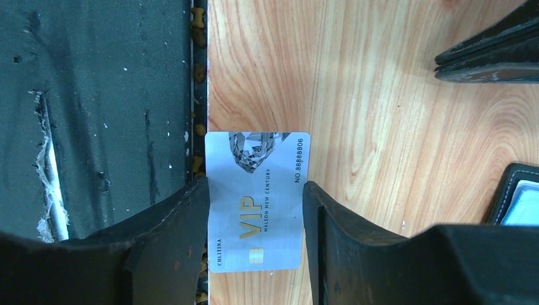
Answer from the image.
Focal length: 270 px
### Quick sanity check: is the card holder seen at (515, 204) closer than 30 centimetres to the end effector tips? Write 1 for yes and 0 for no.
1

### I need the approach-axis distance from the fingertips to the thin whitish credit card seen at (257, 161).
About 0.2 inches.

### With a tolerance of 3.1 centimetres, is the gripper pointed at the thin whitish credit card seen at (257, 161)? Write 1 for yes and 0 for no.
1

